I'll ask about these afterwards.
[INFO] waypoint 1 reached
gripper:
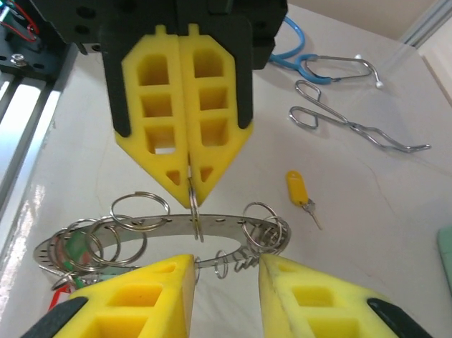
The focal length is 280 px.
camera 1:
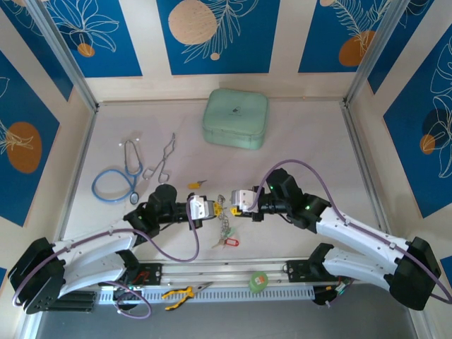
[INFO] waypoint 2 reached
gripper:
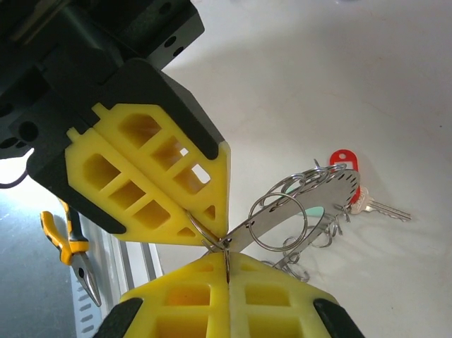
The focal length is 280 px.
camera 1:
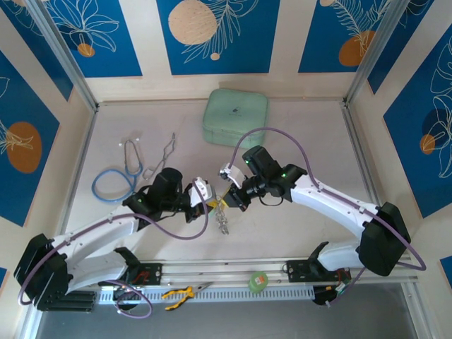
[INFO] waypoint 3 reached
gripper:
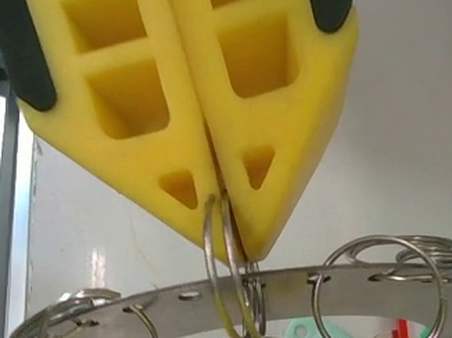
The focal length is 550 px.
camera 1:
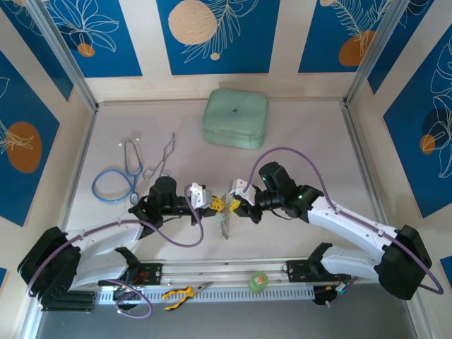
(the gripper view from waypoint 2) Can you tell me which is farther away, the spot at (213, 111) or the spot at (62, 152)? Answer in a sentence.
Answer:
The spot at (213, 111) is farther.
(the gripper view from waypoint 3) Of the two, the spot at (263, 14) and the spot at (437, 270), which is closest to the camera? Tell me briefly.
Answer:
The spot at (263, 14).
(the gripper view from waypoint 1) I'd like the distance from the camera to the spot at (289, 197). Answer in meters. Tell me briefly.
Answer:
Estimated at 0.329 m.
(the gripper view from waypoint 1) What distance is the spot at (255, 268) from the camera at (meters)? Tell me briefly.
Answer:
About 0.272 m.
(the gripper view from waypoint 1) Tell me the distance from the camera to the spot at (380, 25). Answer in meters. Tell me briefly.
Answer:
Looks like 0.698 m.
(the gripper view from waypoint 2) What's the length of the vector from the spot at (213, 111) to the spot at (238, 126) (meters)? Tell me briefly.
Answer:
About 0.039 m apart.
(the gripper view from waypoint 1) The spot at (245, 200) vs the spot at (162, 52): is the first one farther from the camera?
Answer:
yes
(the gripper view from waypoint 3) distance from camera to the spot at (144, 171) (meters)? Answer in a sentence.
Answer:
It's 0.082 m away.
